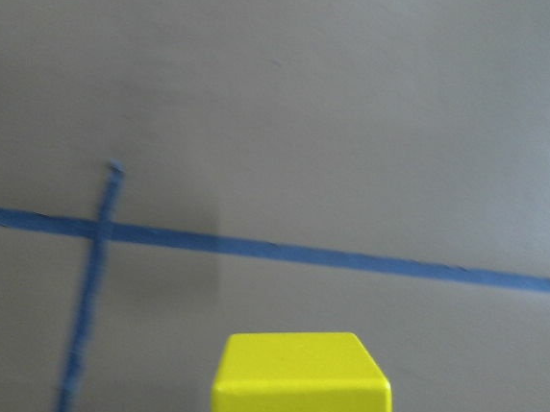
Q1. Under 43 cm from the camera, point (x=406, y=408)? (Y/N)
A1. Y

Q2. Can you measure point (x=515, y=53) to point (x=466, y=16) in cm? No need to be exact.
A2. 4 cm

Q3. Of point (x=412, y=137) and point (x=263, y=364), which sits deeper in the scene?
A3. point (x=412, y=137)

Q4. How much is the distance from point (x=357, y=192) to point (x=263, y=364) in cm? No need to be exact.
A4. 15 cm

